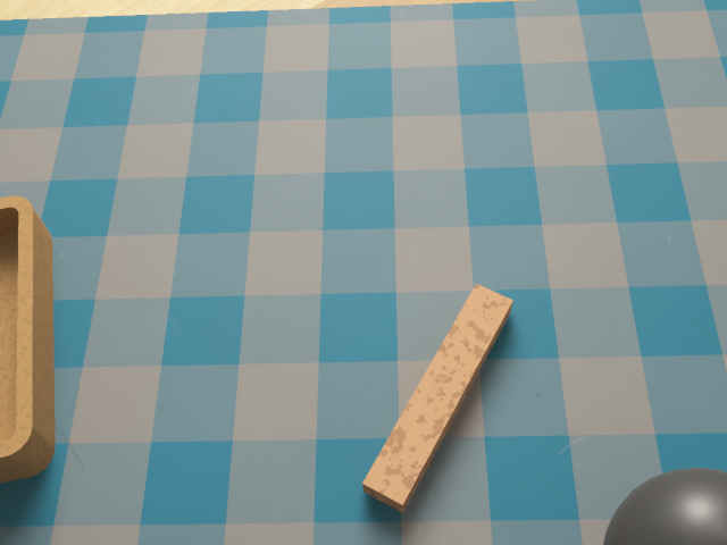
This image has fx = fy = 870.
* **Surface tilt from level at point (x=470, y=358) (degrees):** 0°
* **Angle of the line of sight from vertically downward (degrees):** 31°
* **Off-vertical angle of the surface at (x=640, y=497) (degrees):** 25°
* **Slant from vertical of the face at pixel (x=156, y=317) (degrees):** 90°
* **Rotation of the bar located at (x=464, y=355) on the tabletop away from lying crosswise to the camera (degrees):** 61°
